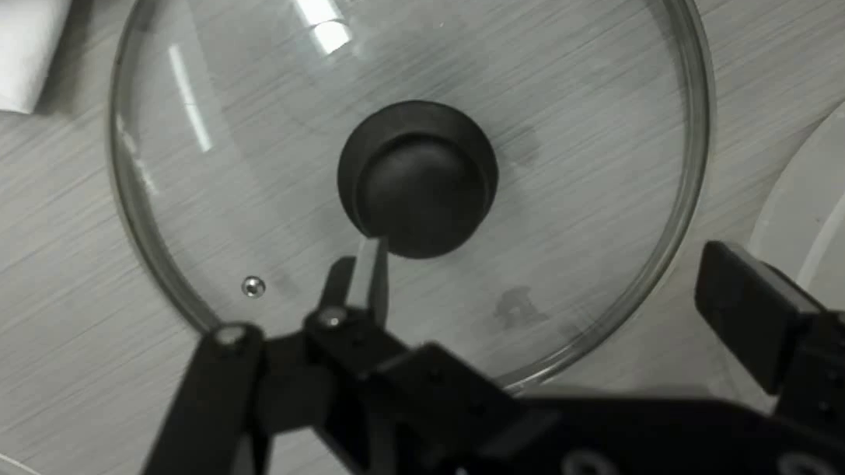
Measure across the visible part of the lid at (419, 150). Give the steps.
Real size ≈ 25.2 cm
Edges: (110, 150), (708, 150)
Apparent size = 708 - 110 = 598 px
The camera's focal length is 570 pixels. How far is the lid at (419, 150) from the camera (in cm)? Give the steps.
Distance from the camera = focal length × real size / apparent size = 570 × 25.2 / 598 = 24.0 cm
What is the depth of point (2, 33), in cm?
20.3
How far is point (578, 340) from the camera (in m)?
0.27
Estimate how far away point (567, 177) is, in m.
0.25
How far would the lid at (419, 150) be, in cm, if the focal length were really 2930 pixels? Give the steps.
Distance from the camera = focal length × real size / apparent size = 2930 × 25.2 / 598 = 123.5 cm
